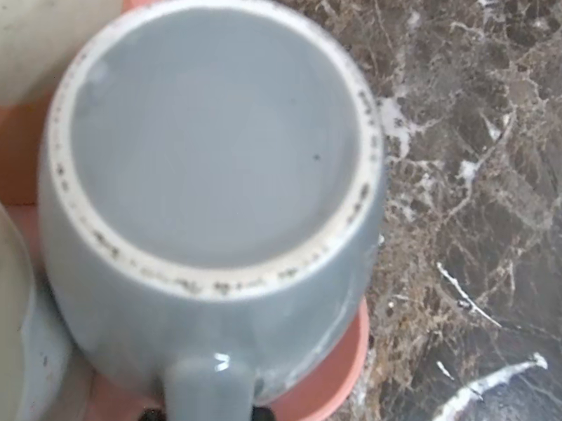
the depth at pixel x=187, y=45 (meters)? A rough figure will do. In this image, the depth of pixel x=187, y=45 is roughly 0.08 meters.
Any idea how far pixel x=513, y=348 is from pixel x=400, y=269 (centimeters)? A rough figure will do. The estimated distance from pixel x=400, y=269 to pixel x=513, y=348 is 4 centimeters.
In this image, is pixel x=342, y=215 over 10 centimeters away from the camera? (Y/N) N
